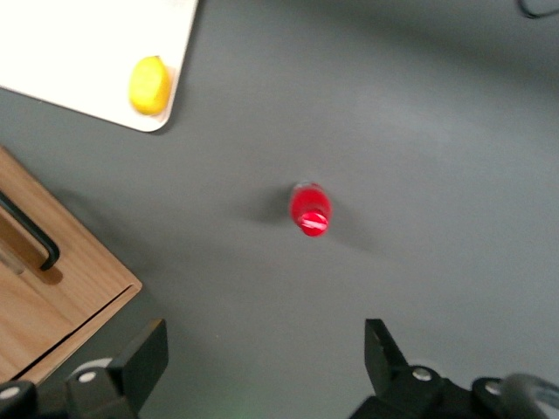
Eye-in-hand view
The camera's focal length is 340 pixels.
Q1. Going to the small yellow lemon-like fruit at <150, 80> after the handle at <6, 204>, would the gripper head right or left? Format: JSON
A1. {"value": "right"}

Q2. A tool is carried from the handle straight over to the small yellow lemon-like fruit at <150, 80>. Does it head left or right in the picture? Format: JSON
A2. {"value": "right"}

